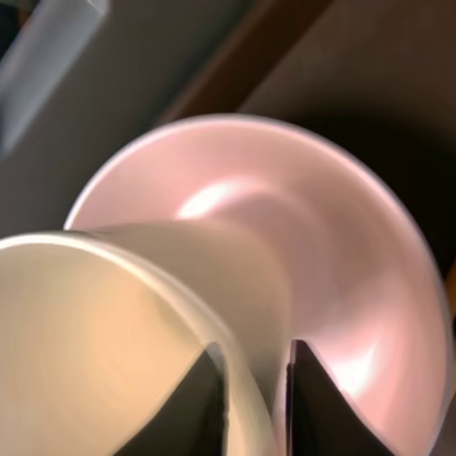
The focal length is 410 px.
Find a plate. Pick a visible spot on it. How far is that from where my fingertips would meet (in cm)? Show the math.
Where the fingertips would meet: at (251, 377), depth ≈ 9.5 cm
Plate: at (240, 170), depth ≈ 11.7 cm
Forward = object depth - fingertip depth = 11.7 - 9.5 = 2.2 cm
Right of the fingertips ≈ -0.3 cm
Down from the fingertips ≈ -5.1 cm
Distance = √(forward² + right² + down²) = √(2.2² + (-0.3)² + (-5.1)²) = 5.6 cm
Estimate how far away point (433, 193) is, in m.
0.14
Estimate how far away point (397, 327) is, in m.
0.11
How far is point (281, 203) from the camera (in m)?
0.12
